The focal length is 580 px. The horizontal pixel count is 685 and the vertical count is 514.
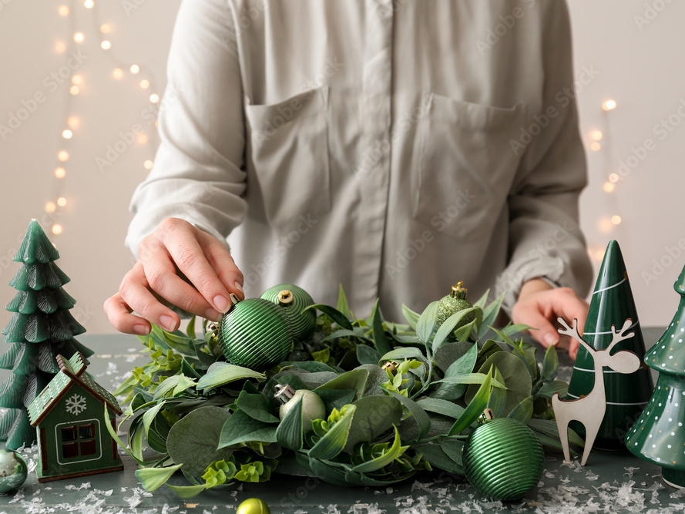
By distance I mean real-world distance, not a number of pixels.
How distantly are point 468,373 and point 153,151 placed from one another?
207cm

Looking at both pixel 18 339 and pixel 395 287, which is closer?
pixel 18 339

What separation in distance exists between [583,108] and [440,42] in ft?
5.13

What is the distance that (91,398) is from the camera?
50cm

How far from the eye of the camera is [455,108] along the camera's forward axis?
114 cm

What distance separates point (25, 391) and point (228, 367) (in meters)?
0.22

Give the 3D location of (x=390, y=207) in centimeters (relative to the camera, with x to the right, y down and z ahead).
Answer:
(9, -10, 115)

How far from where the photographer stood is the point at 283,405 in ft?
1.52

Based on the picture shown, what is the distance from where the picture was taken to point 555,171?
1.27 metres

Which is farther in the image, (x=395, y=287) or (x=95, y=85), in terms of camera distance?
(x=95, y=85)

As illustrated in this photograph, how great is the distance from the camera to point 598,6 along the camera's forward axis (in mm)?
2368

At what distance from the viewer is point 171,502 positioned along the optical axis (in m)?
0.46

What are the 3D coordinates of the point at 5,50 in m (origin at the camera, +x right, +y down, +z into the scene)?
(-1.23, -0.75, 2.12)

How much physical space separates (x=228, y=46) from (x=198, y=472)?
84cm

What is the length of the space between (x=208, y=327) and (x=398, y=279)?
0.65 metres

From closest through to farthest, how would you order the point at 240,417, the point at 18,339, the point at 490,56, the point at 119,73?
1. the point at 240,417
2. the point at 18,339
3. the point at 490,56
4. the point at 119,73

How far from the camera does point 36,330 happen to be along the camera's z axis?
1.83 feet

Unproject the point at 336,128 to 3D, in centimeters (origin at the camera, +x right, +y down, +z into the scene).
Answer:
(-1, -25, 112)

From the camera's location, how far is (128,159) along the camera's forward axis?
2.30 meters

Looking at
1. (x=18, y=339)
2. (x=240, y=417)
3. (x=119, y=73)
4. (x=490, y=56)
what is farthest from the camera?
(x=119, y=73)

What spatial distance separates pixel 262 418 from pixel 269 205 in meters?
0.75

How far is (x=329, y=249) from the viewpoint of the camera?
1158mm
